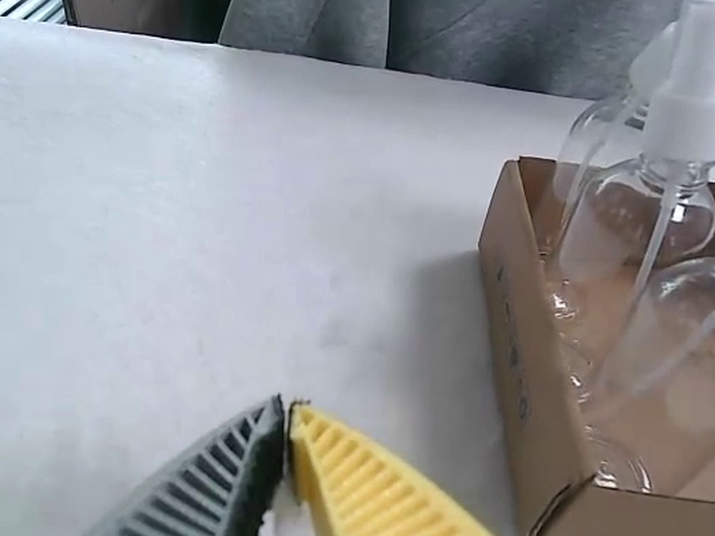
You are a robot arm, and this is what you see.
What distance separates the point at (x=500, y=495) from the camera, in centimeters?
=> Approximately 21.5 centimeters.
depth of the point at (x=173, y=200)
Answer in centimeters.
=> Approximately 30.6 centimeters.
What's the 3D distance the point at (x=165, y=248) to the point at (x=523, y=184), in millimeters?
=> Approximately 166 millimeters.
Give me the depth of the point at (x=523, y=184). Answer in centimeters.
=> Approximately 28.5 centimeters.
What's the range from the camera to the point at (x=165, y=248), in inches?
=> Approximately 11.1 inches.
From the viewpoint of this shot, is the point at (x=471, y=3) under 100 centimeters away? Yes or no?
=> Yes.
